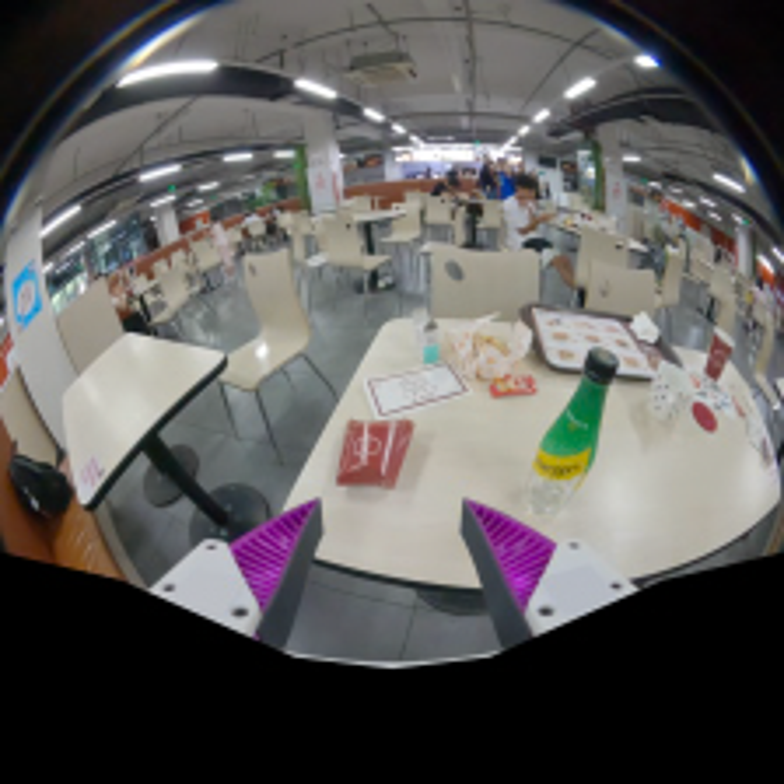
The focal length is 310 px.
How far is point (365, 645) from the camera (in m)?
0.75
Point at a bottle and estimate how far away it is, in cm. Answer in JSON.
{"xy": [575, 421], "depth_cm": 24.3}
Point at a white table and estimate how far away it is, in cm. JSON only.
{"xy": [491, 491], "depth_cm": 35.0}
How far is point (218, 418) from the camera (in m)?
1.67
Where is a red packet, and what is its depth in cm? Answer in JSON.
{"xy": [376, 449], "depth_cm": 38.2}
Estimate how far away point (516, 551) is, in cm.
9.5
